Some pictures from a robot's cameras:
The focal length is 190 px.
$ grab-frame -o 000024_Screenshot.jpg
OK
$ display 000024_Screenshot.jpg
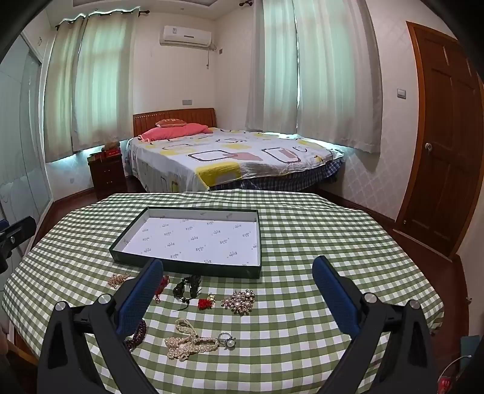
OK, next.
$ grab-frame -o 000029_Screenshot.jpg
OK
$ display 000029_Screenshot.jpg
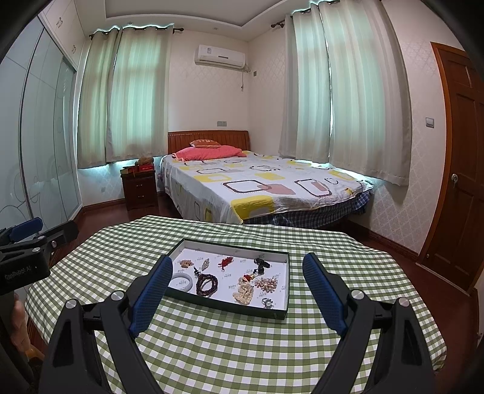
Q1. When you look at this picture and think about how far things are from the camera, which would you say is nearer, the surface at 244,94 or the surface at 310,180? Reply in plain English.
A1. The nearer one is the surface at 310,180.

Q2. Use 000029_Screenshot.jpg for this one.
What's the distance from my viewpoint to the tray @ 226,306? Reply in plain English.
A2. The tray @ 226,306 sits about 0.33 m away.

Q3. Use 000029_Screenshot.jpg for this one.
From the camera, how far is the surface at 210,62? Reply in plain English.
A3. Its depth is about 2.20 m.

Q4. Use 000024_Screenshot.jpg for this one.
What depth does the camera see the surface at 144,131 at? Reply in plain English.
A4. Its depth is about 2.17 m.

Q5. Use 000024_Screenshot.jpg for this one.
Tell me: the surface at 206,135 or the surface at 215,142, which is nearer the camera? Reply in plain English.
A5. The surface at 215,142 is the nearer one.

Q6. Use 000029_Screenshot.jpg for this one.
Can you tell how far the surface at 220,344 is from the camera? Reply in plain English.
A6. I'd say 0.27 m.

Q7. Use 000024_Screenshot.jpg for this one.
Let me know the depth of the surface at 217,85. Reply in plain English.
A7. 2.53 m.

